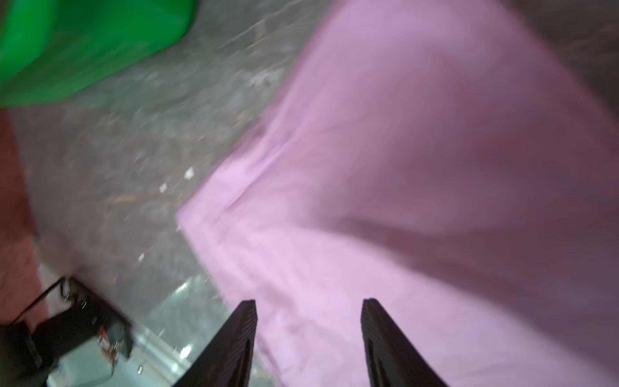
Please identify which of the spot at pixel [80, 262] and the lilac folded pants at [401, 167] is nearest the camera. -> the lilac folded pants at [401, 167]
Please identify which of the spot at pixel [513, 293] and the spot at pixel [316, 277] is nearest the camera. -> the spot at pixel [513, 293]
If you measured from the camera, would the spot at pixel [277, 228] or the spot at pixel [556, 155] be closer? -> the spot at pixel [556, 155]
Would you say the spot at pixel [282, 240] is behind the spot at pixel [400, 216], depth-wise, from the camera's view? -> yes
